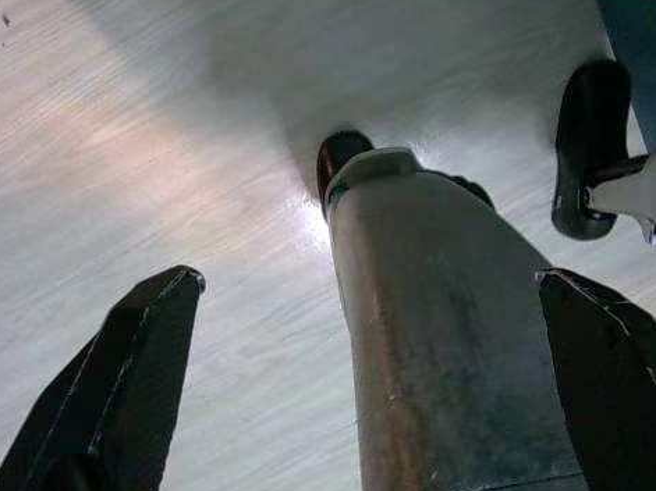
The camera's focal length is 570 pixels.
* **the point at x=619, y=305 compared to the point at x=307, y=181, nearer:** The point at x=619, y=305
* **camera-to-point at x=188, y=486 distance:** 69.9cm
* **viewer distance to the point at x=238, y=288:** 62.4cm
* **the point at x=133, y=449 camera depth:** 7.8cm
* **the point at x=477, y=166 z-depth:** 60.2cm
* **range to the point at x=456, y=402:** 12.4cm
